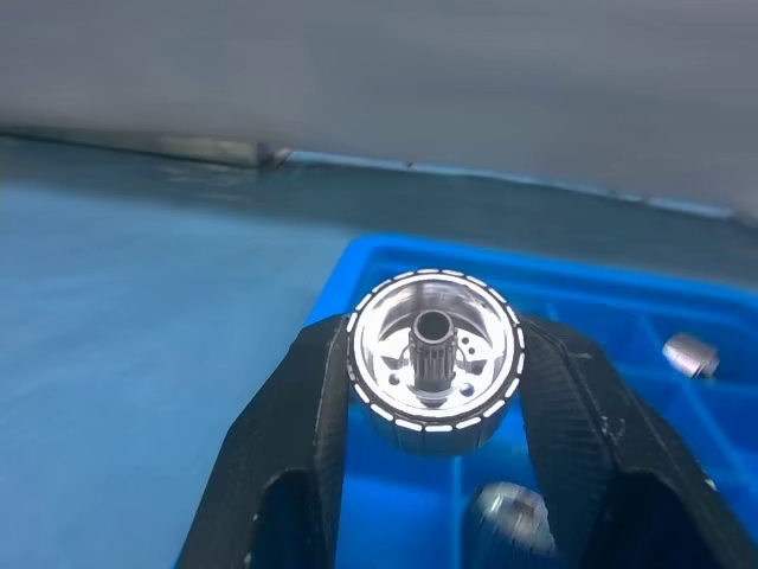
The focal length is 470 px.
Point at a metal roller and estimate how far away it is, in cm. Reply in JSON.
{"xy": [435, 362], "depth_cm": 8.6}
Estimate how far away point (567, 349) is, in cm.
8.2
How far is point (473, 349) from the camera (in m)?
0.094
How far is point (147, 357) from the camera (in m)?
0.251
